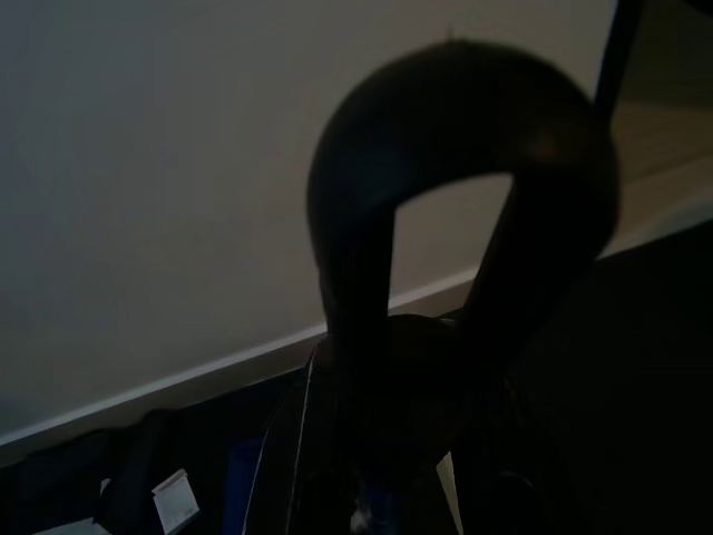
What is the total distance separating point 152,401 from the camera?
0.793 metres

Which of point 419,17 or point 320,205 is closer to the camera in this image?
point 320,205

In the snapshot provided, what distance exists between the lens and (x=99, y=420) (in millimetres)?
800

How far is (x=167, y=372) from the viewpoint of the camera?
766mm

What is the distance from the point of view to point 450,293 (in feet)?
2.518

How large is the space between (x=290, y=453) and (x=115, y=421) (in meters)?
0.902

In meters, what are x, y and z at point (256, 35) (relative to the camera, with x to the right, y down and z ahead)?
(-0.082, -0.191, 0.374)

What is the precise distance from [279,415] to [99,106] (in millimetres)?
412

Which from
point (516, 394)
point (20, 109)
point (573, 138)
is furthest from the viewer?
point (20, 109)

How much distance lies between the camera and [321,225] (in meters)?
0.050

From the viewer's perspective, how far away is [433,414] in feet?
0.219

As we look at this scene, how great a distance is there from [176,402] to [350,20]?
711 mm

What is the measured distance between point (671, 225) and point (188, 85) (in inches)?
33.29

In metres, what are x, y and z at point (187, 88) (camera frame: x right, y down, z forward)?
(-0.147, -0.154, 0.394)

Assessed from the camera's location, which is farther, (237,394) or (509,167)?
(237,394)

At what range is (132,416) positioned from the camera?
81.4cm

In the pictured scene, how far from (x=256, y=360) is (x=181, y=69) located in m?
0.517

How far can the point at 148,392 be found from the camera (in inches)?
30.43

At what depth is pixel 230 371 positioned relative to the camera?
2.561 feet

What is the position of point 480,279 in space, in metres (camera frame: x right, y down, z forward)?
(0.017, 0.002, 0.060)

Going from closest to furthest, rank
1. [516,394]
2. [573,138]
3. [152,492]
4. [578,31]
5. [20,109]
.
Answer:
[573,138]
[516,394]
[20,109]
[578,31]
[152,492]

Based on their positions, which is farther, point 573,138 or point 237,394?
point 237,394

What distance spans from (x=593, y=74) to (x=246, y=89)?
38.4cm
